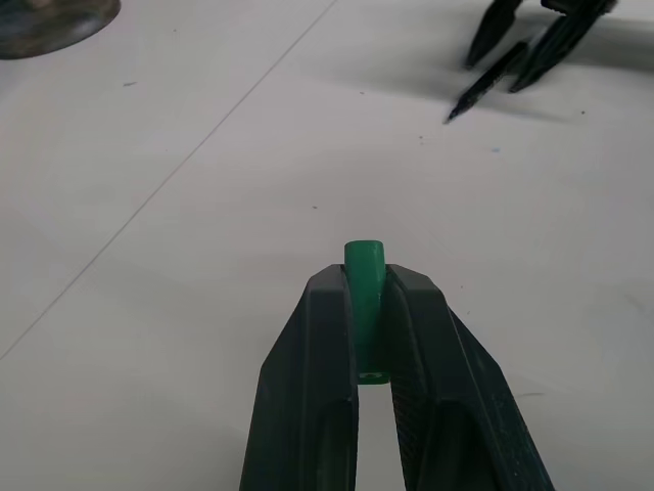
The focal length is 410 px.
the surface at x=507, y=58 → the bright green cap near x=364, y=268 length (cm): 27
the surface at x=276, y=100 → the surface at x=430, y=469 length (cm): 30
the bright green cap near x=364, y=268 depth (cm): 9
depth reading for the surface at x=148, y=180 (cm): 29
